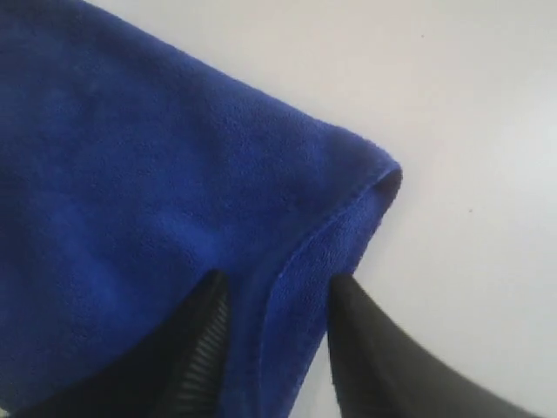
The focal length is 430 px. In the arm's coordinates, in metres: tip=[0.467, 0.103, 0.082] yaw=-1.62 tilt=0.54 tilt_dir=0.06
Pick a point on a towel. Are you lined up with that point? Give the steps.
Towel: at (153, 171)
Spot straight below the gripper: (281, 295)
Offset right in the picture ≈ -0.059 m
Offset up in the picture ≈ 0.052 m
Picture right, in the arm's axes = (cos(yaw), sin(yaw)) = (cos(-1.62), sin(-1.62)) = (-0.049, -0.999)
Picture up, in the arm's axes = (-sin(yaw), cos(yaw)) = (0.999, -0.049)
Move = offset right × picture right + offset up × picture up = -0.059 × (-0.049, -0.999) + 0.052 × (0.999, -0.049) = (0.055, 0.056) m
Goal = tip + move = (0.467, 0.103) + (0.055, 0.056) = (0.522, 0.159) m
Distance to move = √(0.055² + 0.056²) = 0.078 m
Lined up (within 0.02 m)? 0.078 ≥ 0.02, so no
